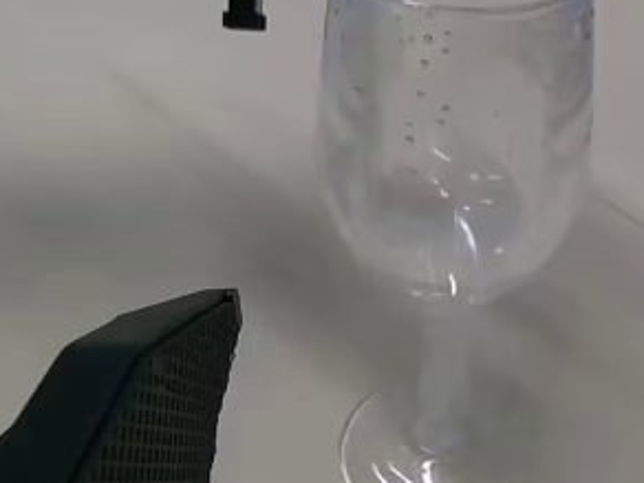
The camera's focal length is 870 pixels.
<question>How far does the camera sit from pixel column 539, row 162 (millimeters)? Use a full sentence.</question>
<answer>From where the picture was taken, pixel column 539, row 162 is about 198 mm away.</answer>
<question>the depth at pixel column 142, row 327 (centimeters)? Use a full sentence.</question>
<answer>Pixel column 142, row 327 appears at a camera distance of 8.6 cm.</answer>
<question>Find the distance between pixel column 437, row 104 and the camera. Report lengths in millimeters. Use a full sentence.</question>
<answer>From the lens, pixel column 437, row 104 is about 193 mm away.</answer>
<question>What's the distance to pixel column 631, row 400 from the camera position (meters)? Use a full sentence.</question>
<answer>Pixel column 631, row 400 appears at a camera distance of 0.311 m.</answer>
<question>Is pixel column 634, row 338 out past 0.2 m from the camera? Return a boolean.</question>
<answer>True</answer>
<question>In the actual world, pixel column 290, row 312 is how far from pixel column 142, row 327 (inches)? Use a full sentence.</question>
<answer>Going straight from pixel column 290, row 312 to pixel column 142, row 327 covers 10.8 in.</answer>
